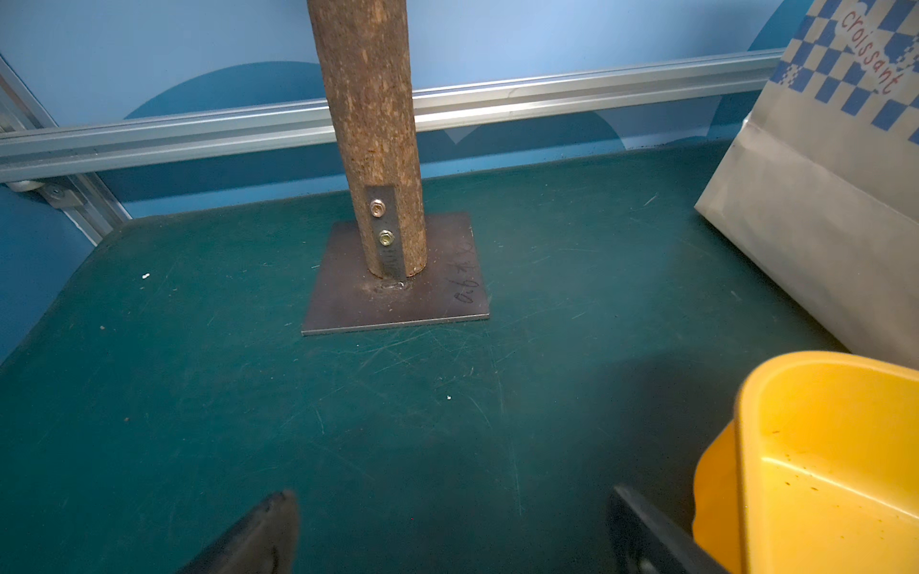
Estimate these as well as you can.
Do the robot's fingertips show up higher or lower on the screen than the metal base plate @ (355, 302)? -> Lower
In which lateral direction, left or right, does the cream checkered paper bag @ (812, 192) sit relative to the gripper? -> Right
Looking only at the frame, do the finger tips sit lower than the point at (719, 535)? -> No
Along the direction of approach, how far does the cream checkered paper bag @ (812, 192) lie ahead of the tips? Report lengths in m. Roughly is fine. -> 0.16 metres
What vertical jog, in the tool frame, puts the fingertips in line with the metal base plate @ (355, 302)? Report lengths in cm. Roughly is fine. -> Down 2 centimetres
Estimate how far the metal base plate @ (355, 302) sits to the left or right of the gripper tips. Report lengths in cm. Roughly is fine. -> Left 8 centimetres
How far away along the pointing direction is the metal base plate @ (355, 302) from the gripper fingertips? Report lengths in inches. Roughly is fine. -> 6 inches
